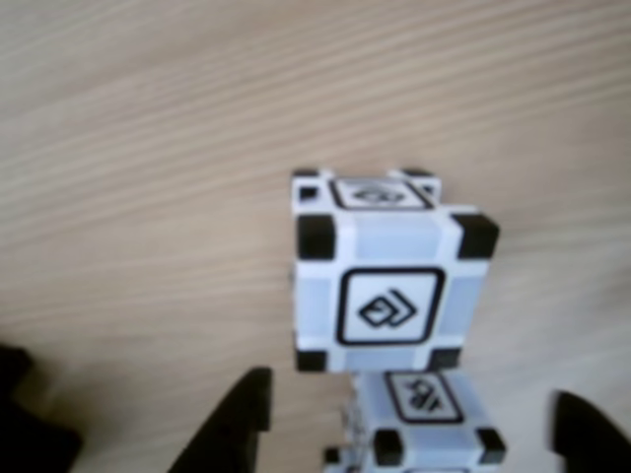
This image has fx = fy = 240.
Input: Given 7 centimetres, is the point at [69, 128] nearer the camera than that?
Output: no
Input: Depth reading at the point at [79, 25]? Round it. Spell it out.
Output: nine centimetres
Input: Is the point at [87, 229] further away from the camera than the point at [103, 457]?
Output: no
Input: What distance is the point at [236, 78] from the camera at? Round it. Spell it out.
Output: ten centimetres
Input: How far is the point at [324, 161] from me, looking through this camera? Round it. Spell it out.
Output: eleven centimetres
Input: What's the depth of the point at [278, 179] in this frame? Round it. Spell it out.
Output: eleven centimetres
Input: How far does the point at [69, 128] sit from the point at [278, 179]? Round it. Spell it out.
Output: nine centimetres
